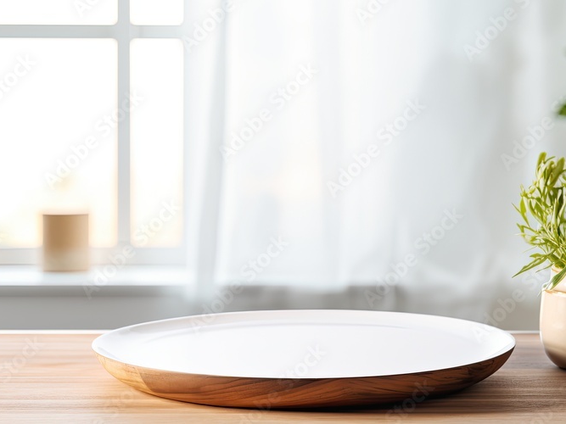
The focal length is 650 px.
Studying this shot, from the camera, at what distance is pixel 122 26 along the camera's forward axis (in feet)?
5.55

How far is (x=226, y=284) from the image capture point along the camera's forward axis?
1495 millimetres

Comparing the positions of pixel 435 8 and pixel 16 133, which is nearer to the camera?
pixel 435 8

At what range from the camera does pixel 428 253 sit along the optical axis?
1.48 m

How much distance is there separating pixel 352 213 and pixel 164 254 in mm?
552

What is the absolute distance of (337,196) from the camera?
59.1 inches

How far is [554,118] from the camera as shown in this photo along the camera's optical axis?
1486mm

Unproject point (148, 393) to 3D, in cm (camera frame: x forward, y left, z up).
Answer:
(61, 12, -17)

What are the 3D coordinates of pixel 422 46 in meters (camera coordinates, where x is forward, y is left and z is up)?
(1.48, -0.32, 0.38)

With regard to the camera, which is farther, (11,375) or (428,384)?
(11,375)

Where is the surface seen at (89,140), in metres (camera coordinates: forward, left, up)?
(1.76, 0.51, 0.19)

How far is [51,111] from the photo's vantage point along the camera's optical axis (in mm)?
1794

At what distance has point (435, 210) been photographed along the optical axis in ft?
4.88

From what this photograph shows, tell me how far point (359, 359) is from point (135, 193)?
1.17 m

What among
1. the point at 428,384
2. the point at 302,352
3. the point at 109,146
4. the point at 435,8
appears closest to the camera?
the point at 428,384

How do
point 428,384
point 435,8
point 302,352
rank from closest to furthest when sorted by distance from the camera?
point 428,384, point 302,352, point 435,8

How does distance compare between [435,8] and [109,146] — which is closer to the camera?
[435,8]

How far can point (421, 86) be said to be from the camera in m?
1.49

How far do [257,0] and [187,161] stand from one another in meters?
0.40

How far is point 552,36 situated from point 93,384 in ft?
4.26

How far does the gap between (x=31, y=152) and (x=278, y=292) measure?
0.82m

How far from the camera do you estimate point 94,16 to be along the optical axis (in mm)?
1764

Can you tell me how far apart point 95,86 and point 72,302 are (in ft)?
1.95
